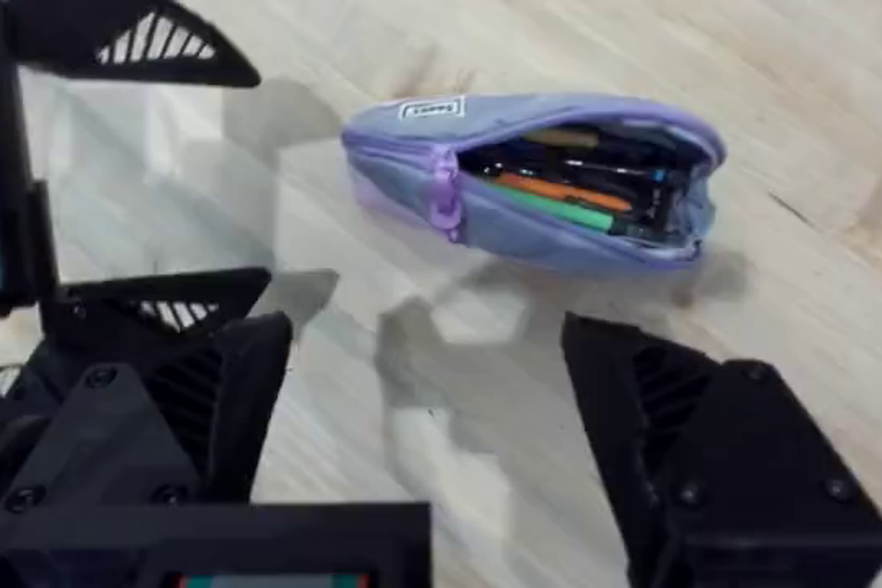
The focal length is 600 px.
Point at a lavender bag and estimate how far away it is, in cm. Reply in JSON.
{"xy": [546, 121], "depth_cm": 29.4}
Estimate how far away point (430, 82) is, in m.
0.407
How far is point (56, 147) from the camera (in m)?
0.454
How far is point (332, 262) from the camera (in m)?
0.421
